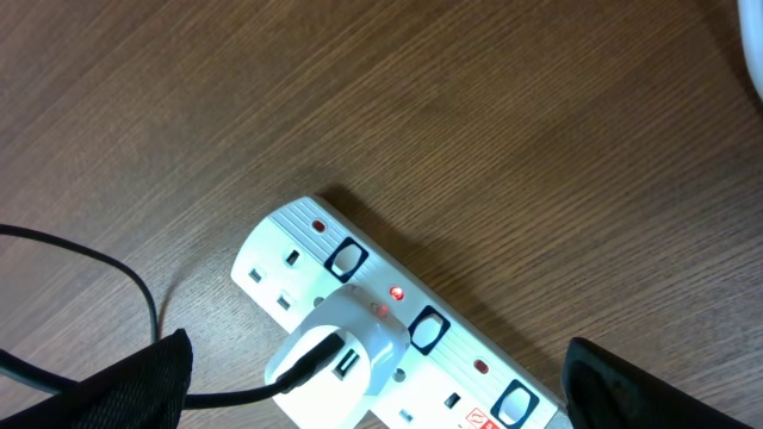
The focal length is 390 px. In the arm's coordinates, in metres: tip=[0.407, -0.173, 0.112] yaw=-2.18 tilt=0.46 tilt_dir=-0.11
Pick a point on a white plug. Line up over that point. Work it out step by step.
White plug: at (329, 403)
Where the gripper would land: (430, 271)
Offset right in the picture ≈ -0.037 m
Offset up in the picture ≈ -0.049 m
Picture right, in the arm's axes = (cos(yaw), sin(yaw)) = (cos(-2.18), sin(-2.18)) = (-0.572, -0.820)
Picture up, in the arm's axes = (-sin(yaw), cos(yaw)) = (0.820, -0.572)
Move = offset right * picture right + offset up * picture up = -0.037 * (-0.572, -0.820) + (-0.049) * (0.820, -0.572) = (-0.019, 0.058) m
Target = tip + move = (0.407, -0.173) + (-0.019, 0.058) = (0.388, -0.115) m
Distance to move = sqrt((-0.019)^2 + 0.058^2) = 0.061 m
Already lined up (within 0.02 m)? 0.061 >= 0.02, so no
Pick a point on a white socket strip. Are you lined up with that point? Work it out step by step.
White socket strip: at (446, 397)
Where the gripper would land: (430, 271)
Offset right in the picture ≈ 0.010 m
Offset up in the picture ≈ -0.058 m
Picture right, in the arm's axes = (cos(yaw), sin(yaw)) = (cos(-2.18), sin(-2.18)) = (-0.572, -0.820)
Picture up, in the arm's axes = (-sin(yaw), cos(yaw)) = (0.820, -0.572)
Move = offset right * picture right + offset up * picture up = 0.010 * (-0.572, -0.820) + (-0.058) * (0.820, -0.572) = (-0.053, 0.025) m
Target = tip + move = (0.407, -0.173) + (-0.053, 0.025) = (0.354, -0.148) m
Distance to move = sqrt((-0.053)^2 + 0.025^2) = 0.059 m
Lined up (within 0.02 m)? 0.059 >= 0.02, so no
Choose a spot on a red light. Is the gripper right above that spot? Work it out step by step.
Red light: at (396, 291)
Where the gripper would land: (430, 271)
Offset right in the picture ≈ -0.016 m
Offset up in the picture ≈ -0.007 m
Picture right, in the arm's axes = (cos(yaw), sin(yaw)) = (cos(-2.18), sin(-2.18)) = (-0.572, -0.820)
Picture up, in the arm's axes = (-sin(yaw), cos(yaw)) = (0.820, -0.572)
Move = offset right * picture right + offset up * picture up = -0.016 * (-0.572, -0.820) + (-0.007) * (0.820, -0.572) = (0.003, 0.017) m
Target = tip + move = (0.407, -0.173) + (0.003, 0.017) = (0.410, -0.156) m
Distance to move = sqrt(0.003^2 + 0.017^2) = 0.017 m
Lined up (within 0.02 m)? 0.017 < 0.02, so yes
